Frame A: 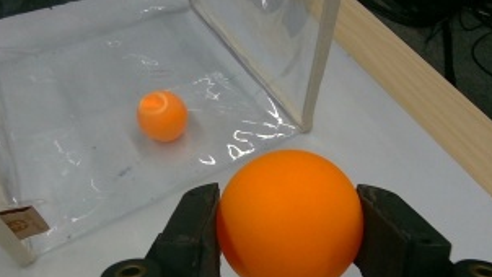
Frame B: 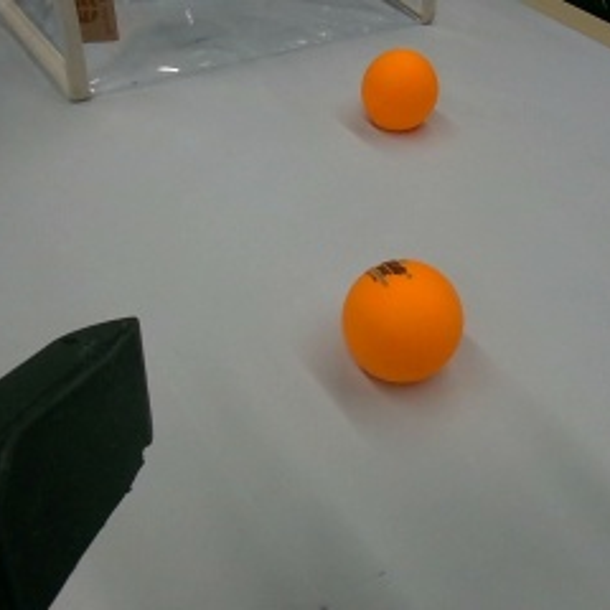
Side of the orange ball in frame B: right.
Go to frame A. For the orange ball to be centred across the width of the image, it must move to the right.
